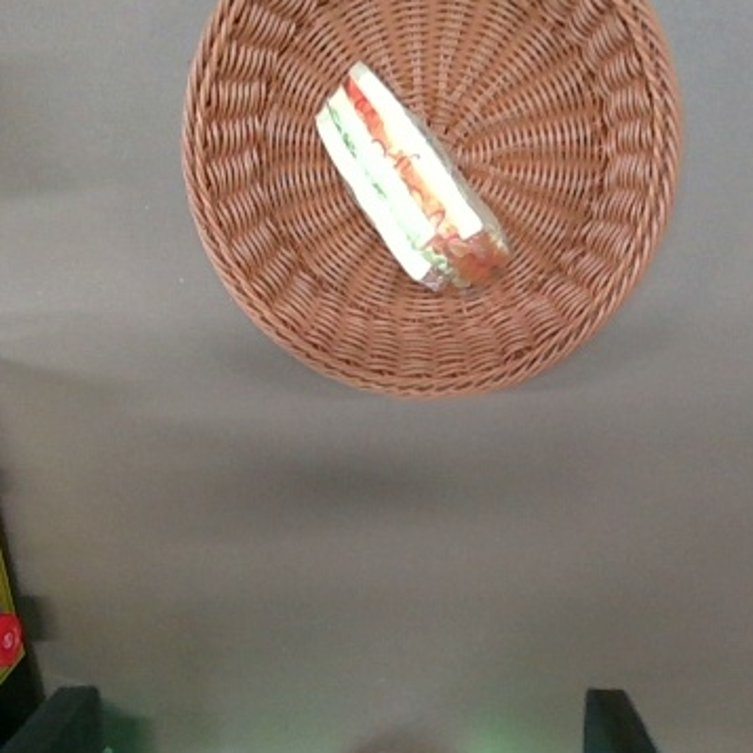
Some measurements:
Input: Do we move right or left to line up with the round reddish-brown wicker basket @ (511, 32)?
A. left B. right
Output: B.
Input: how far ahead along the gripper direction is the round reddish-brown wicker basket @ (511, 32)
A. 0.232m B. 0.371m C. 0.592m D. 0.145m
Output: B.
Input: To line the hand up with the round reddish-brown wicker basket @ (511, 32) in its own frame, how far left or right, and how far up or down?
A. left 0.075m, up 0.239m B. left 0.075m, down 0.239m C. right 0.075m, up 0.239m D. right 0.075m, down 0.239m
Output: C.
